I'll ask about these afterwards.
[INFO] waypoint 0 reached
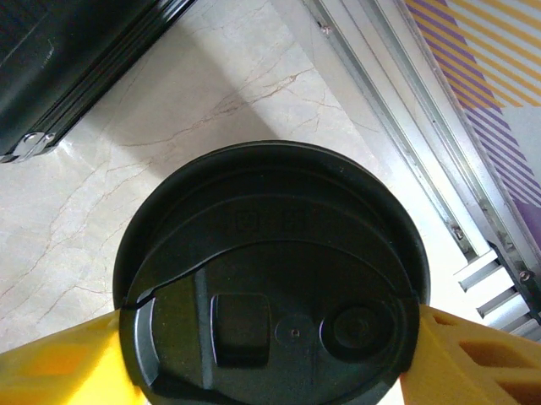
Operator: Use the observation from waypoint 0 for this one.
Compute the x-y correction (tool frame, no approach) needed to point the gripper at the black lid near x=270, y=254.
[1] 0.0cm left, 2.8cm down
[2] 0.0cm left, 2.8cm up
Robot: 2
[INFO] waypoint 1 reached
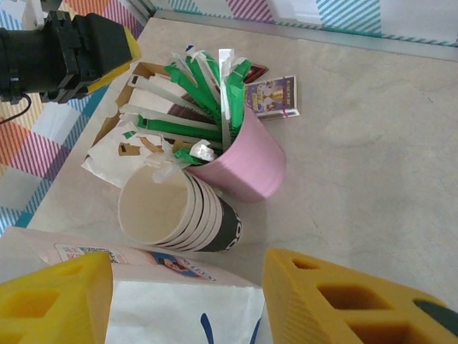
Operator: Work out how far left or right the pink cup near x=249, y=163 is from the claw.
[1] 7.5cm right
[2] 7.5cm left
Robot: 1
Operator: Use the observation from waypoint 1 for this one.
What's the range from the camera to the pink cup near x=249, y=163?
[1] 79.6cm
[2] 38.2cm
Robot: 2
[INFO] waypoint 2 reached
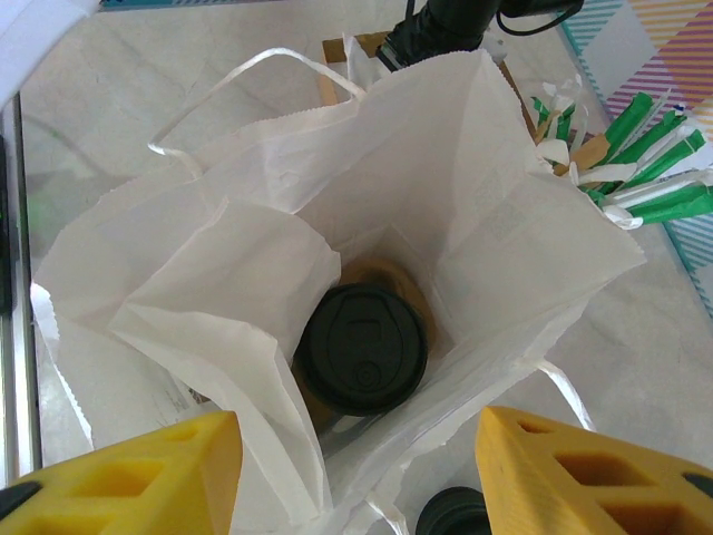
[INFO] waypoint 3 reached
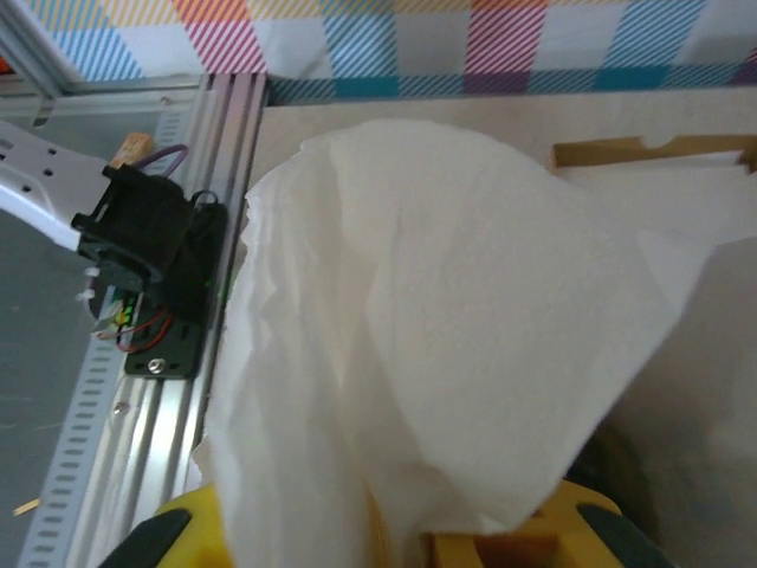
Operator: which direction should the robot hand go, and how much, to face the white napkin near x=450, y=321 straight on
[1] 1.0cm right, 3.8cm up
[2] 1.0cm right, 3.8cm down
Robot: 1
